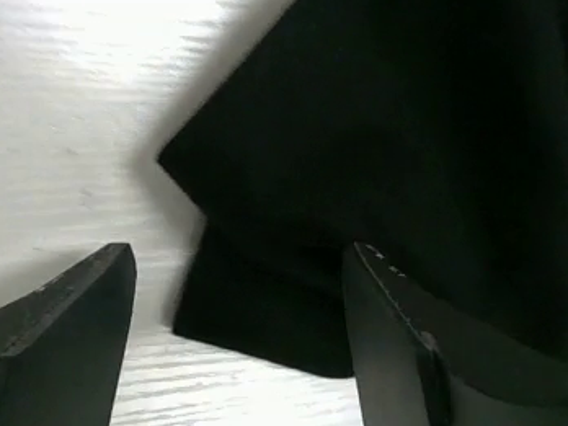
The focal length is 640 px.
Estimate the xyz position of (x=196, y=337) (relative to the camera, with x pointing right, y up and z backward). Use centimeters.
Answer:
(-2.4, -3.4, -17.3)

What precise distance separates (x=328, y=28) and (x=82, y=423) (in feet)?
0.355

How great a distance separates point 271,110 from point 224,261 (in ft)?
0.143

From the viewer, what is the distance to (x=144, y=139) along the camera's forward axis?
163mm

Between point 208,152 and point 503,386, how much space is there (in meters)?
0.103

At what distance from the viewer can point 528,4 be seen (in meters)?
0.150

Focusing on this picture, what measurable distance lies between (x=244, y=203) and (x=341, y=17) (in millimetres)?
54

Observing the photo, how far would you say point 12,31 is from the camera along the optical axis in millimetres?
145

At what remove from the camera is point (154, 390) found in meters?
0.172

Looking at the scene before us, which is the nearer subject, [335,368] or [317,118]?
[317,118]

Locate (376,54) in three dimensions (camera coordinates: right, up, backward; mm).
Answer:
(24, 41, -163)

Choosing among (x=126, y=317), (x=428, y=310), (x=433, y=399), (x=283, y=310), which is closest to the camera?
(x=433, y=399)

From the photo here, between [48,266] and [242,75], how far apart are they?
6.7cm

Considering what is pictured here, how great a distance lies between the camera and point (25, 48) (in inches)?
5.80

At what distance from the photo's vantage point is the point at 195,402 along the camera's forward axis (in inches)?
7.03

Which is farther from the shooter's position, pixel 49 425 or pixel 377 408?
pixel 377 408

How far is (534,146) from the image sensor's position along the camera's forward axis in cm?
16.0

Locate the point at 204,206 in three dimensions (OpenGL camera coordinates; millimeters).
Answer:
(-20, 2, -162)

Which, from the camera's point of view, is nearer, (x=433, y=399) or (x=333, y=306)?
(x=433, y=399)

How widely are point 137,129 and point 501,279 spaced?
0.105m

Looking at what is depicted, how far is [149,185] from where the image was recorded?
0.543ft

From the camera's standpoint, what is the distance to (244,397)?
186 mm

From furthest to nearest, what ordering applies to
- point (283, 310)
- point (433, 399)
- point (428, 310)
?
point (283, 310) > point (428, 310) > point (433, 399)
